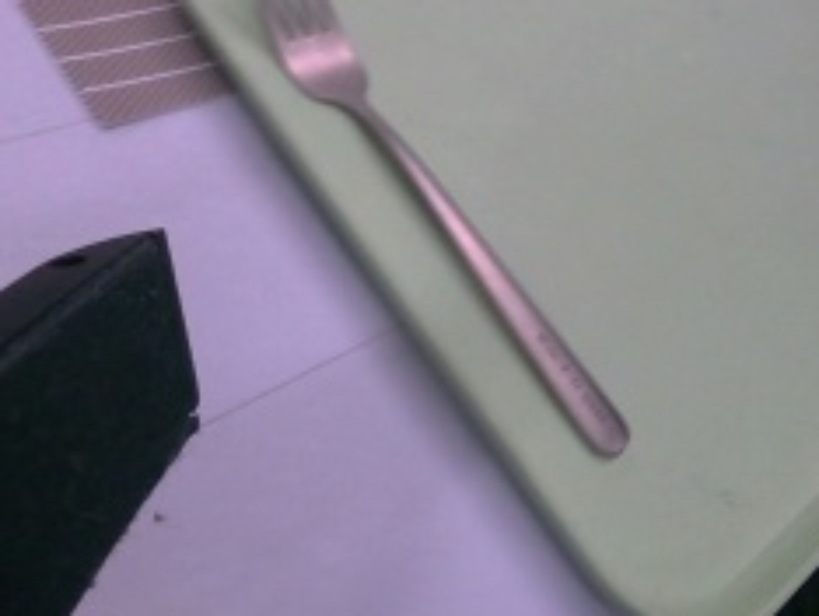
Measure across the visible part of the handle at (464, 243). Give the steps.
Actual span ≈ 12.9 cm
Endpoints: (359, 102), (619, 449)
Apparent span = √((619 - 359)² + (449 - 102)²) = 434 px
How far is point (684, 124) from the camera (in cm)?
27.9
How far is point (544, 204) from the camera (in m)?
0.237
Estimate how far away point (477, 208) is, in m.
0.228
